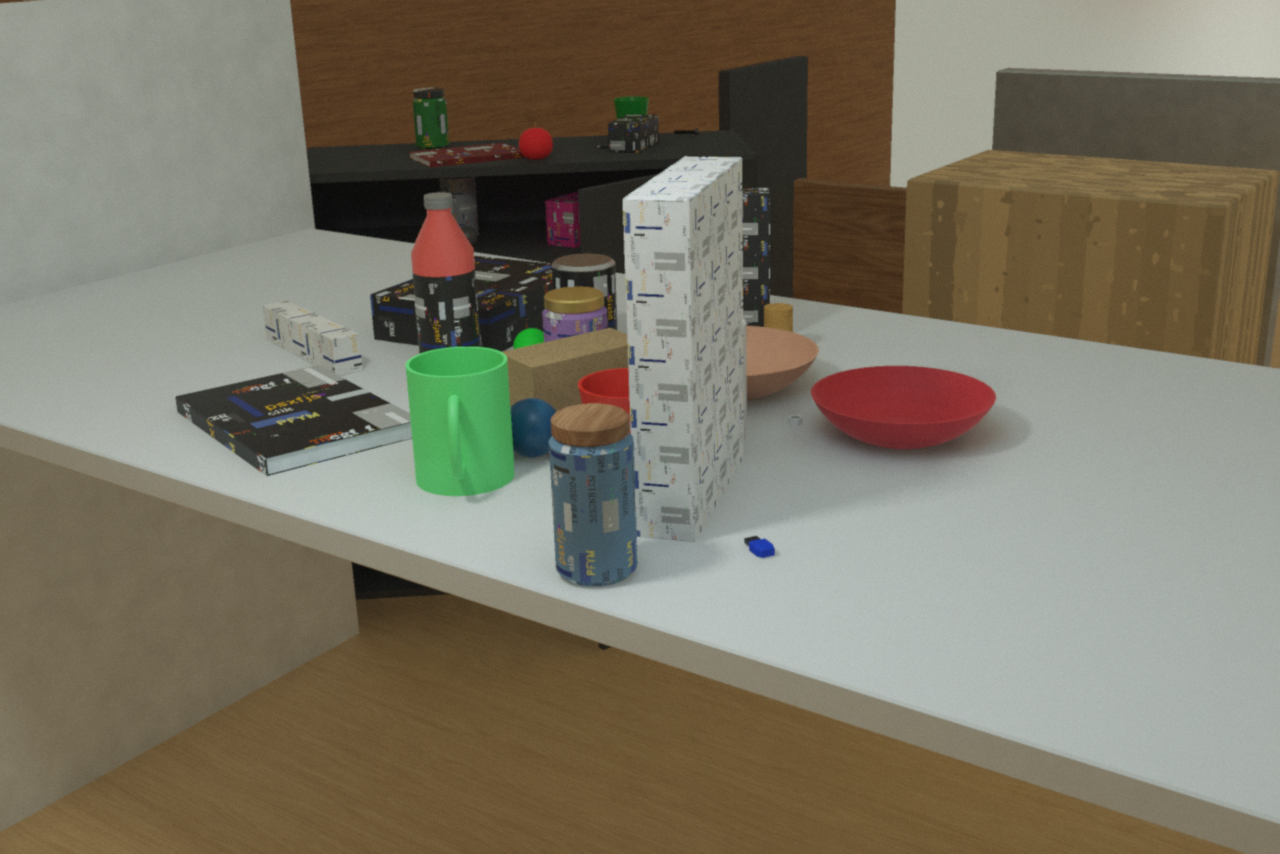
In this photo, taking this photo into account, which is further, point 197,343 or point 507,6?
point 507,6

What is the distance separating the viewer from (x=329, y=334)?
5.311ft

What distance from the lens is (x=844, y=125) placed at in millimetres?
5908

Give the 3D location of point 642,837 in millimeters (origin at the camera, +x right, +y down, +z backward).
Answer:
(4, 596, -2060)

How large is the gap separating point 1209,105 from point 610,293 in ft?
6.618

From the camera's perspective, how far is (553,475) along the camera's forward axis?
1.077 m

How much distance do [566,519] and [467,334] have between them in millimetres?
542

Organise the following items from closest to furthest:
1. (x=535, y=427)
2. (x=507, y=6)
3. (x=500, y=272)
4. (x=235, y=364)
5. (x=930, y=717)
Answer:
(x=930, y=717), (x=535, y=427), (x=235, y=364), (x=500, y=272), (x=507, y=6)

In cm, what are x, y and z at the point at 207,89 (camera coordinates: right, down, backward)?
(-66.6, -52.0, -218.6)

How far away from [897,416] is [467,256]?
496 millimetres

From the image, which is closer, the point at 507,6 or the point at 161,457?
the point at 161,457

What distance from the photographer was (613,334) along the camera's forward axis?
147.7 centimetres

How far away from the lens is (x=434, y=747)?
2.300 meters

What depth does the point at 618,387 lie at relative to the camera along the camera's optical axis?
4.481ft

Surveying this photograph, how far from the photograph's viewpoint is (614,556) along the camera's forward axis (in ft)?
3.556

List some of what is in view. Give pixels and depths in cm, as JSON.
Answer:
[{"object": "box", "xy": [685, 342], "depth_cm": 110.9}, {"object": "book", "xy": [295, 418], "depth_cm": 143.1}]

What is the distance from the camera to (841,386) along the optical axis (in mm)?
1434

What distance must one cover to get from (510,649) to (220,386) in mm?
1174
